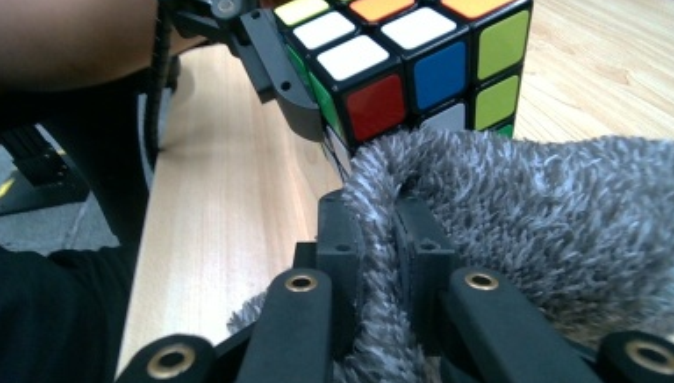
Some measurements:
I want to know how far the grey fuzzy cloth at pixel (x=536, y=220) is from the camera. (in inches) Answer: approximately 3.8 in
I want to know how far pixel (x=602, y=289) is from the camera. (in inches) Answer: approximately 3.8 in
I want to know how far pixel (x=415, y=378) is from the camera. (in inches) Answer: approximately 2.9 in
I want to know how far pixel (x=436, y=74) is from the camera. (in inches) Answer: approximately 3.9 in
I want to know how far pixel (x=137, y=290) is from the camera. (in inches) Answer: approximately 8.9 in
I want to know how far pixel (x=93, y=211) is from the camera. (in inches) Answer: approximately 44.7 in
